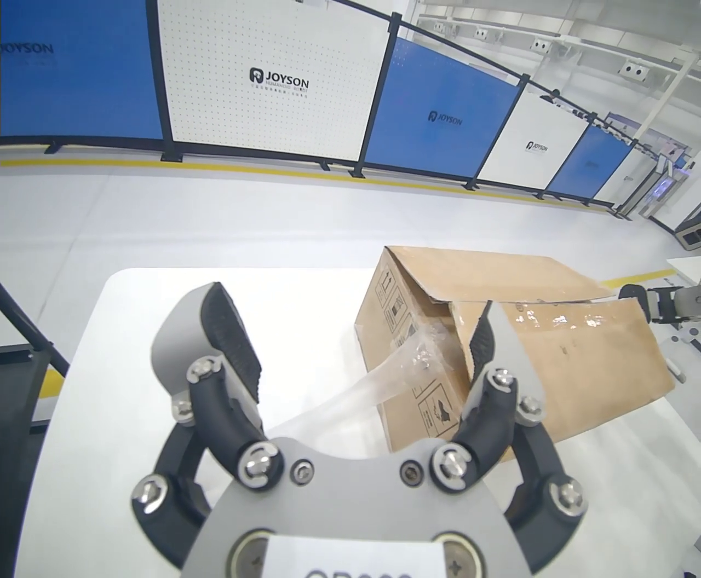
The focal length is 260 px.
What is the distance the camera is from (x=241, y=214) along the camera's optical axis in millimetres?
1616

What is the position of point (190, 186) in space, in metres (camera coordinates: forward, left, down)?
(1.696, 1.104, -0.682)

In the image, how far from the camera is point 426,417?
0.771 ft

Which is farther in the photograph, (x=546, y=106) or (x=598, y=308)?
(x=546, y=106)

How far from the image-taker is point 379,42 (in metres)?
1.749

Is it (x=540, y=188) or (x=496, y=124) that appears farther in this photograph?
(x=540, y=188)

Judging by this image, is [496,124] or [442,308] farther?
[496,124]

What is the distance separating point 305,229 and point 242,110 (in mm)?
1055

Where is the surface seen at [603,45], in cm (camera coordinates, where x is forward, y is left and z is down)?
(355.8, -395.7, -391.7)

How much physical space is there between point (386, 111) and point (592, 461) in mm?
2443

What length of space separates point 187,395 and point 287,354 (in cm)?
29.5

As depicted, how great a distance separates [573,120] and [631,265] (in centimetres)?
169.3

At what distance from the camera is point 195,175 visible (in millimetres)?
1805

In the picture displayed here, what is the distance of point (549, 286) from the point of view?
1.055 feet

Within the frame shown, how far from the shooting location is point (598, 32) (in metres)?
3.556

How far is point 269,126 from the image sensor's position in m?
1.959

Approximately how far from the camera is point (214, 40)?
4.964ft

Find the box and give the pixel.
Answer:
[520,328]
